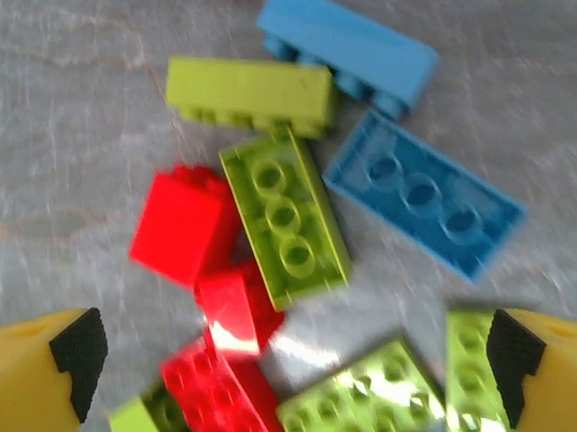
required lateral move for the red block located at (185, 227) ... Left
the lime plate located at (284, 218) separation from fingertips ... 3 inches
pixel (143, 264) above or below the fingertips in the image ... Above
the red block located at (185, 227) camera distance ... 6 inches
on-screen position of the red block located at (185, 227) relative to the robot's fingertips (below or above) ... Above
